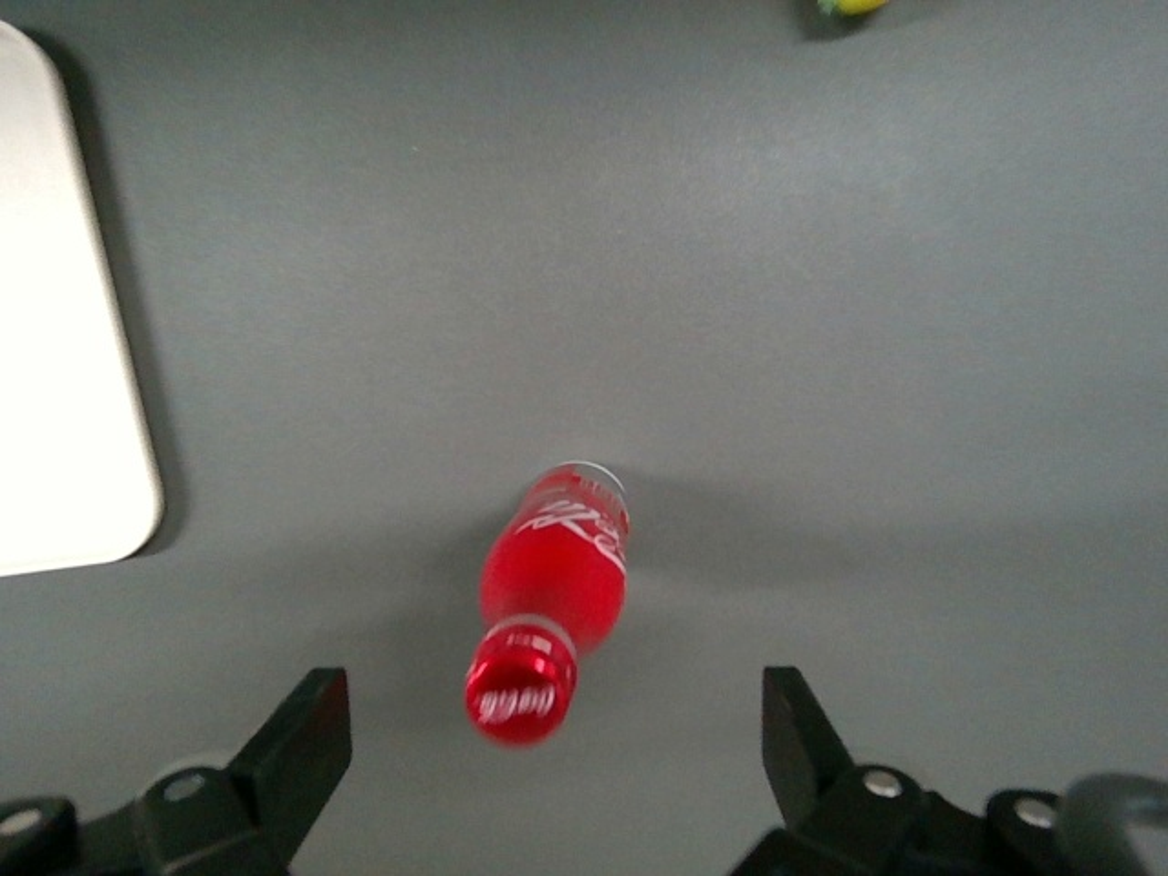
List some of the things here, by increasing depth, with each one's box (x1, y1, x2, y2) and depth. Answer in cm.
- red bottle: [465, 462, 630, 745], 20.1 cm
- white rectangular board: [0, 22, 162, 575], 35.0 cm

